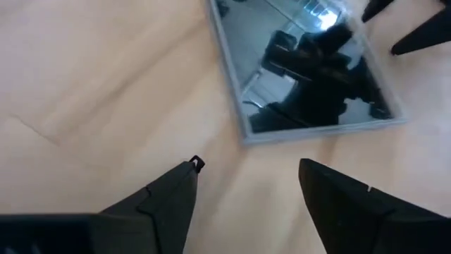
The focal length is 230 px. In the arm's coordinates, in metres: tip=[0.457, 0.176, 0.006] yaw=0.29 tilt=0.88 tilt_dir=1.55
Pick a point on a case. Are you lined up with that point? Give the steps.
Case: pixel (309, 67)
Spot straight below the gripper: (242, 171)
Offset right in the picture ≈ 0.053 m
Offset up in the picture ≈ 0.080 m
Picture right, in the arm's axes = (cos(yaw), sin(yaw)) = (cos(0.29), sin(0.29)) = (0.958, 0.286)
Picture up, in the arm's axes = (-sin(yaw), cos(yaw)) = (-0.286, 0.958)
Move = offset right × picture right + offset up × picture up = 0.053 × (0.958, 0.286) + 0.080 × (-0.286, 0.958) = (0.028, 0.092) m
Goal = tip + move = (0.457, 0.176) + (0.028, 0.092) = (0.485, 0.268) m
Distance to move = √(0.028² + 0.092²) = 0.096 m
Lined up (within 0.02 m)? 0.096 ≥ 0.02, so no
